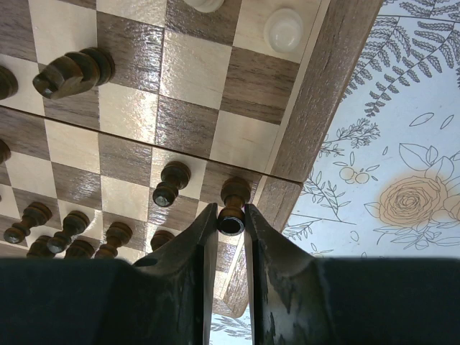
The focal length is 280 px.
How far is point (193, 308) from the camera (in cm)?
8.3
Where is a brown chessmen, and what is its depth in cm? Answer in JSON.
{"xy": [36, 215], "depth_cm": 18.3}
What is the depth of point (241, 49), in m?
0.12
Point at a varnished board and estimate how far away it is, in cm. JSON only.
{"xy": [348, 21], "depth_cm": 11.3}
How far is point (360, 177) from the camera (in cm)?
17.7
